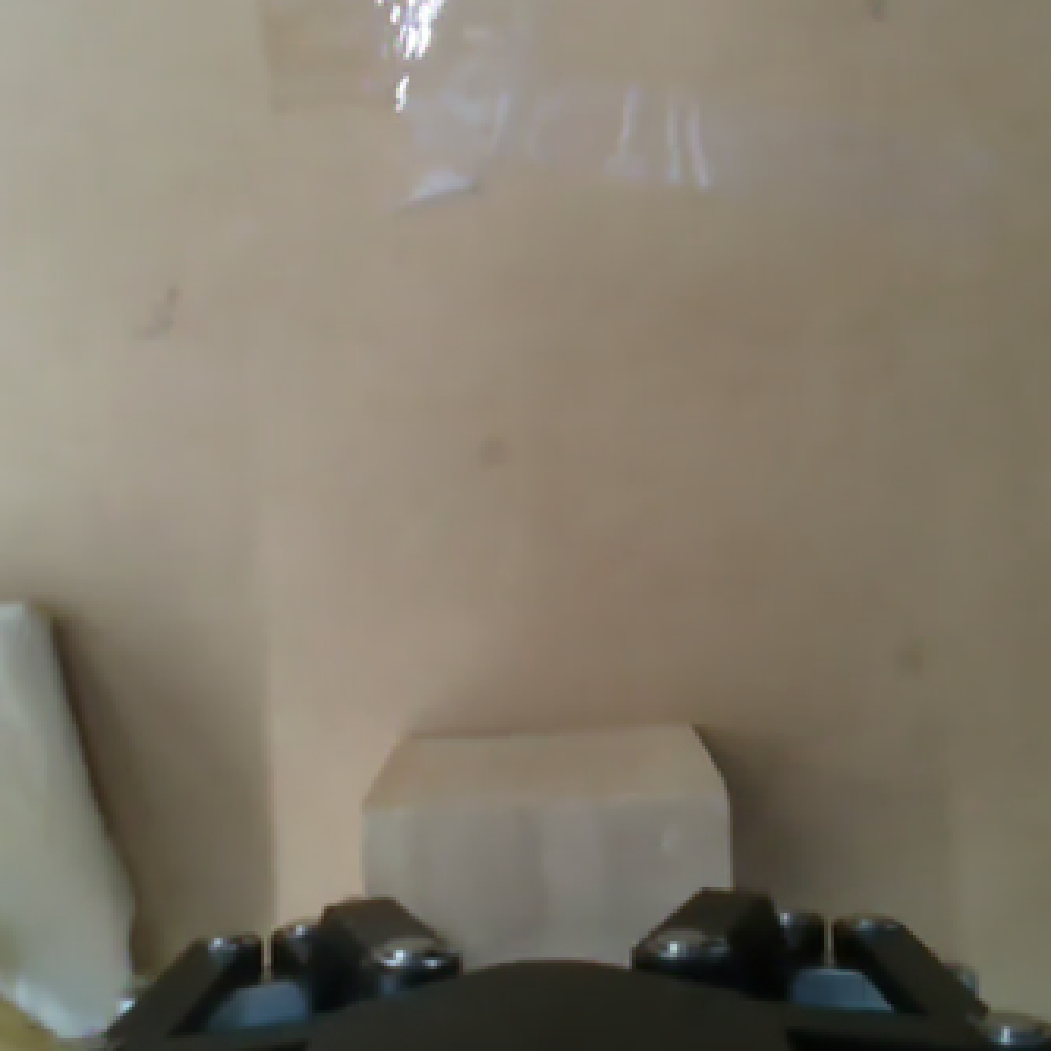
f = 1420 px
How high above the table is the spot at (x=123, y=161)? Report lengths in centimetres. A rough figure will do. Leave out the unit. 0
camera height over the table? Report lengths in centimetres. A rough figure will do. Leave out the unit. 29
